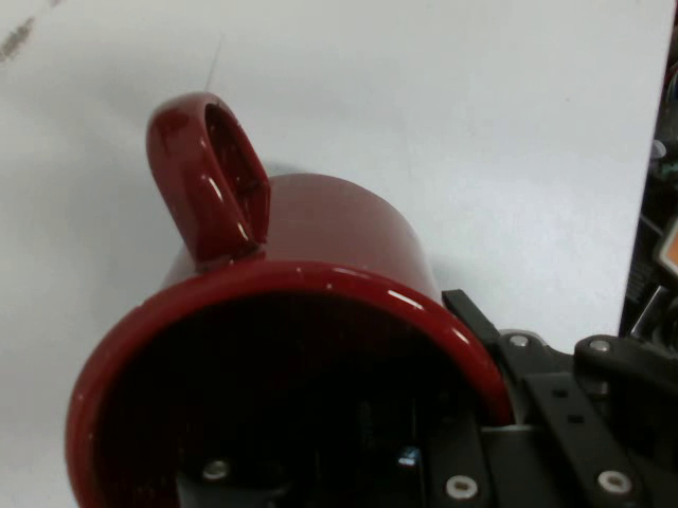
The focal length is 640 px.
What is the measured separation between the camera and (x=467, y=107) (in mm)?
253

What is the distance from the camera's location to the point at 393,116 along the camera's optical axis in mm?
251

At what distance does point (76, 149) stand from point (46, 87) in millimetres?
25

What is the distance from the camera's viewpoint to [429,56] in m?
0.249

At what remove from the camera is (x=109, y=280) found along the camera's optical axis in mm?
250

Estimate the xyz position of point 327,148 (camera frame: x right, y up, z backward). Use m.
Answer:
(-0.005, 0.041, -0.250)

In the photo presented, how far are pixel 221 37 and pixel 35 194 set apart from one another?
92mm

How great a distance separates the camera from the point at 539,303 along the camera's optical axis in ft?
0.874

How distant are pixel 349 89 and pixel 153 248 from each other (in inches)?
3.84

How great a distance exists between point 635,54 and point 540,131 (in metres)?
0.047

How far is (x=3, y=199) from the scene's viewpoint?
24.4cm

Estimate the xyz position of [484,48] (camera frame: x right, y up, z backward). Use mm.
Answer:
(56, 80, -250)

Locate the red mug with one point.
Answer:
(339,228)

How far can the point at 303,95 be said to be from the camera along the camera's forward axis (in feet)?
0.810

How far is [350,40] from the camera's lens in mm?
246
